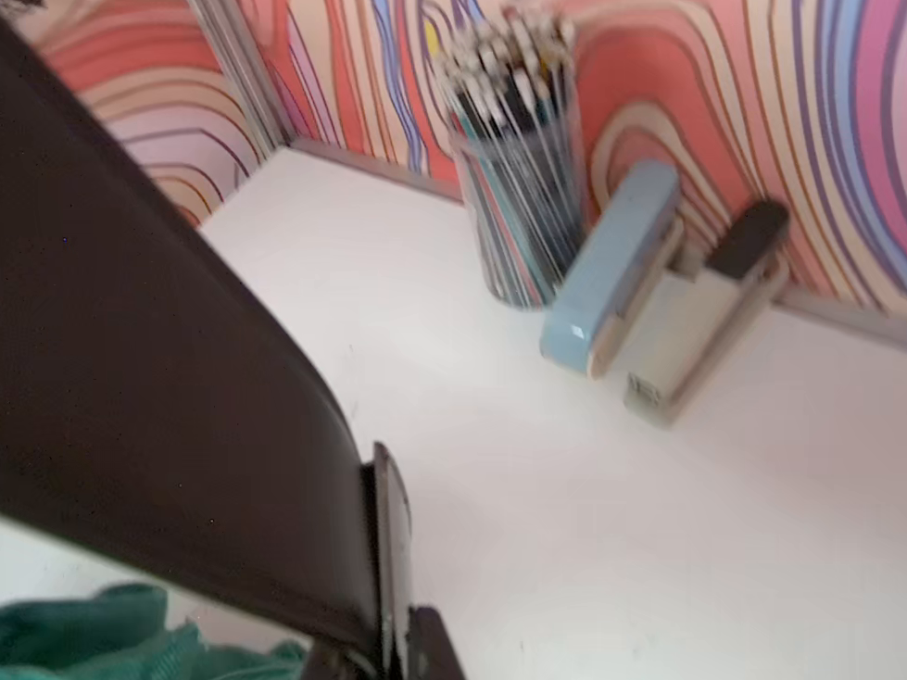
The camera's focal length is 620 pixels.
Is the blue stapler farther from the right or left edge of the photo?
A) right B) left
B) left
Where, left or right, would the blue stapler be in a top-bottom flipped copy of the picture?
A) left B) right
B) right
